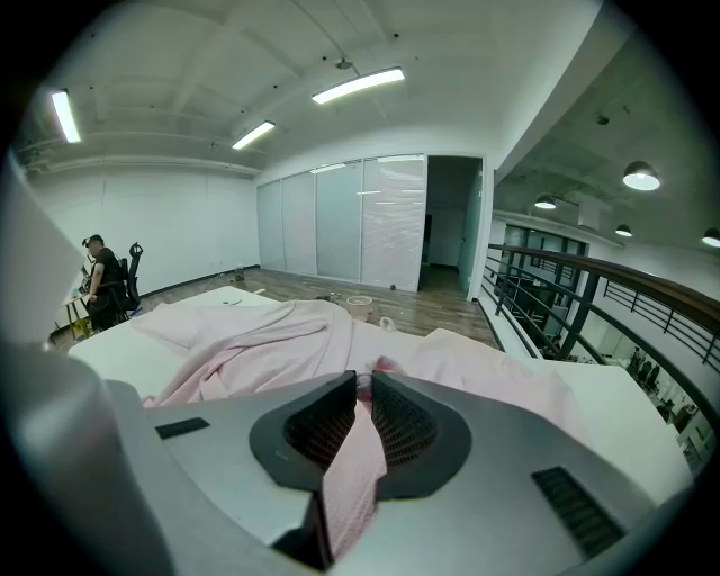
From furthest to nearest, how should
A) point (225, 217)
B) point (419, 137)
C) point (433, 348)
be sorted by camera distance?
point (225, 217)
point (419, 137)
point (433, 348)

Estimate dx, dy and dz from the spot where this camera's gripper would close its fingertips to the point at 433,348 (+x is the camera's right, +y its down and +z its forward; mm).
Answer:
(117, 40, 149)

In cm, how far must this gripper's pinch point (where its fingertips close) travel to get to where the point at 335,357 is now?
14.0

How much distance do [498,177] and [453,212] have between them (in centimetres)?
286.2

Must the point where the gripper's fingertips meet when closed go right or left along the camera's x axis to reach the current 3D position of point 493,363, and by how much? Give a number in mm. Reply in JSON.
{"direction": "right", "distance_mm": 199}

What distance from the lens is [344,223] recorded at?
3.081m

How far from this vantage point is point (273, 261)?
417.0 cm

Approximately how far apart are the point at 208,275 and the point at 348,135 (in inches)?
173.63

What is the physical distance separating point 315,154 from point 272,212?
5.839 ft

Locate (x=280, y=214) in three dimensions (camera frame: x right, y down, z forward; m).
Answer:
(-2.067, -1.871, 3.650)

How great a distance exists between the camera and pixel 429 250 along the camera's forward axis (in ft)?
17.601

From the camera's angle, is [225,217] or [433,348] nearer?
[433,348]

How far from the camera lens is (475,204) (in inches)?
94.29

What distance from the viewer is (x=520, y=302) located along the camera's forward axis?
397.6cm

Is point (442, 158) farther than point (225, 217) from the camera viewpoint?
No

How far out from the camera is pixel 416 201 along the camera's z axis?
2.480 meters

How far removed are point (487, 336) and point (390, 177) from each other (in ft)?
8.977

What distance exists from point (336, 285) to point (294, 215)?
1.969 meters

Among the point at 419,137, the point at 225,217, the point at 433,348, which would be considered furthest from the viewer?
the point at 225,217

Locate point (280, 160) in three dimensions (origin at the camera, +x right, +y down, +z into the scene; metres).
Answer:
(-2.037, -3.141, 3.203)

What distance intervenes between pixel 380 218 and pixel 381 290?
126.2 cm

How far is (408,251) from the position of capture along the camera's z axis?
2.772 meters

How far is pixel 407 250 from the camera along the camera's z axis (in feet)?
9.113

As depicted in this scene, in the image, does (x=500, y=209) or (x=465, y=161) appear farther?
(x=500, y=209)

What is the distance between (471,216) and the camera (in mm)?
2598

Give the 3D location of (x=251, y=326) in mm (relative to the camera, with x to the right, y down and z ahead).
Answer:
(-220, 69, 285)

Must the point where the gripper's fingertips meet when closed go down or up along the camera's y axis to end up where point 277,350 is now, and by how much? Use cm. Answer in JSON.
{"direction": "down", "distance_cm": 3.8}
